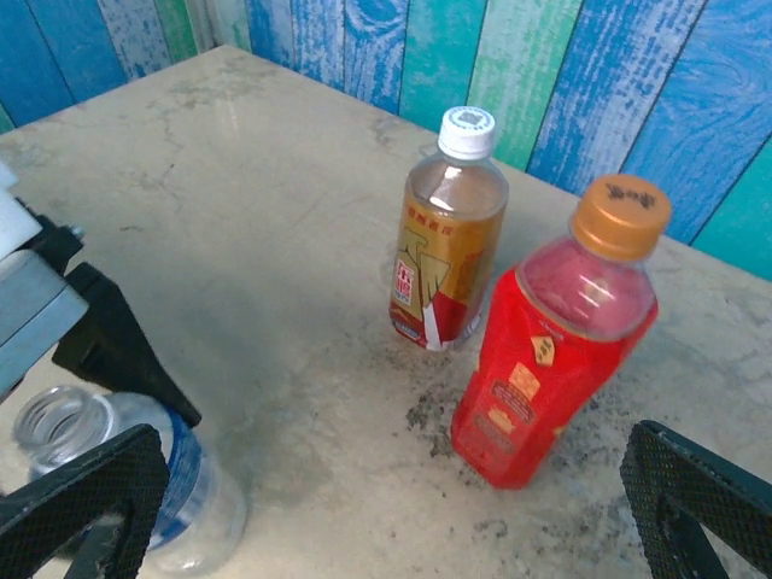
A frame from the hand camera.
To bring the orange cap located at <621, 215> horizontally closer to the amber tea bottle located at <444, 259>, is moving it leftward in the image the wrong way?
No

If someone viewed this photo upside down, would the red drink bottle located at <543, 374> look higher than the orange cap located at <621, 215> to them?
Yes

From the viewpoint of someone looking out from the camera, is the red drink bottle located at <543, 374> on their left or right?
Right

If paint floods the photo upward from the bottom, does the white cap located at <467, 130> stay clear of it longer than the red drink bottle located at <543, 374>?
Yes

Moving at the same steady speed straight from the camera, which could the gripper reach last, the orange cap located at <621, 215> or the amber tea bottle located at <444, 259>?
The amber tea bottle

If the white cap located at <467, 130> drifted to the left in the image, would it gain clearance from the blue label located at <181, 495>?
No

